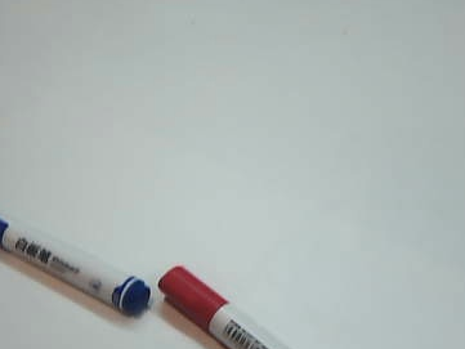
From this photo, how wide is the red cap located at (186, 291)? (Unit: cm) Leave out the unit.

1.5

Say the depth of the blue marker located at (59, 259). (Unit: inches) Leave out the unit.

10.8

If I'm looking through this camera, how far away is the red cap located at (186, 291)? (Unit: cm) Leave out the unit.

25.6

